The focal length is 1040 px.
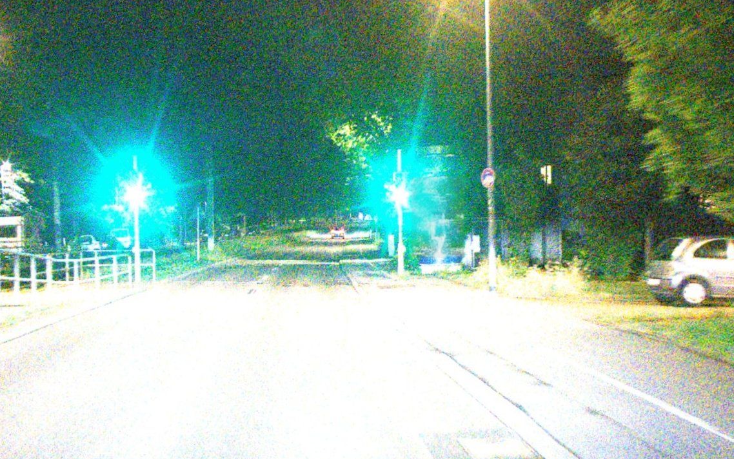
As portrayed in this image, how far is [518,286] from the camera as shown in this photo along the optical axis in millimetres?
23744

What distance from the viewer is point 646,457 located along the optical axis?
23.3ft

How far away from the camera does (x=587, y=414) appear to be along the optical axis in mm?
8703

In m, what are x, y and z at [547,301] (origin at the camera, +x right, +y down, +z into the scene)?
(3.67, 1.39, 21.45)

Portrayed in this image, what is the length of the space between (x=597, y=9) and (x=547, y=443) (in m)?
5.74

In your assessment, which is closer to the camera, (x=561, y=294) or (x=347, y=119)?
(x=561, y=294)

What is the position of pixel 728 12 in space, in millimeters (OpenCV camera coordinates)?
(3279, -1879, 9710)

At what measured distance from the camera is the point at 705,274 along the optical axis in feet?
70.8

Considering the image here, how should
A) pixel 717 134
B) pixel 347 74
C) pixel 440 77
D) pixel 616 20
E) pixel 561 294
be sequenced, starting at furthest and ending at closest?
pixel 347 74 → pixel 440 77 → pixel 561 294 → pixel 616 20 → pixel 717 134

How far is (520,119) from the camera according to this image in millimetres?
56083

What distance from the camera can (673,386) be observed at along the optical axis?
1000 cm

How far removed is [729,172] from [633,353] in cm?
243

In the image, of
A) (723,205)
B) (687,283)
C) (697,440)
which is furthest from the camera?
(687,283)

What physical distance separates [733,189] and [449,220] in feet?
72.6

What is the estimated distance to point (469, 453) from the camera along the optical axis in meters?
7.57

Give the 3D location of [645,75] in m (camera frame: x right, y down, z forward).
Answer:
(2.85, -1.51, 10.89)

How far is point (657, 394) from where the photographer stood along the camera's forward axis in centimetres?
955

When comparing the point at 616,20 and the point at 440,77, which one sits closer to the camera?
the point at 616,20

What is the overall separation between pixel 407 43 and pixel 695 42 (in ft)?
144

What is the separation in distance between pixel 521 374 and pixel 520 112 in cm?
4807

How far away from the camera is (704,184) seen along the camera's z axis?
13.0 metres

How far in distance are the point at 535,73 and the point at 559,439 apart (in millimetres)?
50023

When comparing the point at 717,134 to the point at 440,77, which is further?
the point at 440,77
